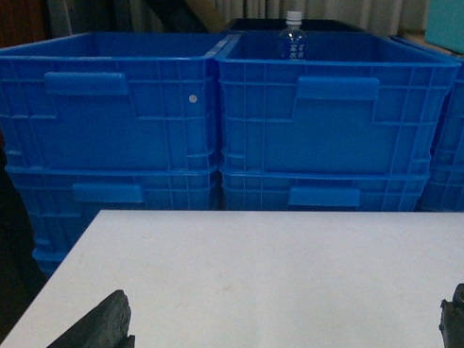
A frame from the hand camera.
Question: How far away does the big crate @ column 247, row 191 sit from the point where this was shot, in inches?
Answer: The big crate @ column 247, row 191 sits about 22.8 in away.

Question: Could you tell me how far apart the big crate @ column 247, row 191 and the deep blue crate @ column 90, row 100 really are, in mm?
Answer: Somewhere around 246 mm.

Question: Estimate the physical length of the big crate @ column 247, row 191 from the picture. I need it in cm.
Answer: Best guess, 30.0 cm.

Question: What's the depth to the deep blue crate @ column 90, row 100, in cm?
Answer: Approximately 49.9 cm.

